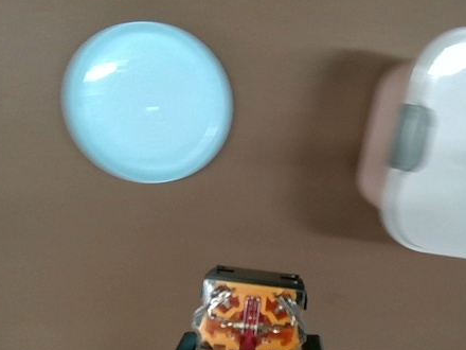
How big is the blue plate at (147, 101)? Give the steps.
Actual size: about 19.4 cm
Edge pixels: (63, 102), (232, 102)
Size in the image = 232 - 63 = 169 px
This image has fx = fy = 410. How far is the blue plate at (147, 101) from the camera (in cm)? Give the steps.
Distance from the camera = focal length * actual size / size in the image = 410 * 19.4 / 169 = 47.1 cm
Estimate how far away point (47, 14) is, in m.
0.455
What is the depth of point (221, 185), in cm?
54.5
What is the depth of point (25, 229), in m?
0.511
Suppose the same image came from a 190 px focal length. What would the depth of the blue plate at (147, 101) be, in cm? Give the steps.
Distance from the camera = focal length * actual size / size in the image = 190 * 19.4 / 169 = 21.8 cm
